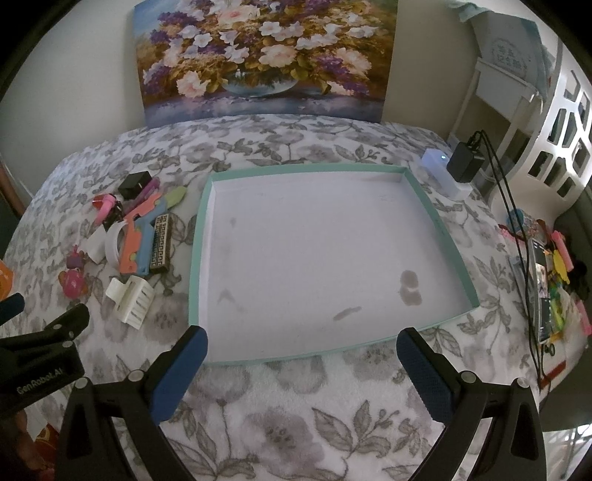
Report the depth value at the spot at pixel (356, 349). The spot at pixel (356, 349) sits about 19.8 centimetres away.
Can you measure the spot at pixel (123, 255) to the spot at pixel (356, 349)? About 27.1 centimetres apart.
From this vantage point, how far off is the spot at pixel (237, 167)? It's about 31.8 centimetres away.
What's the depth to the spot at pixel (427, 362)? It's 7.3 centimetres away.
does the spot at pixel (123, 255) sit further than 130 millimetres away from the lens yes
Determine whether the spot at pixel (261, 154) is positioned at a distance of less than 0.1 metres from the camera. no
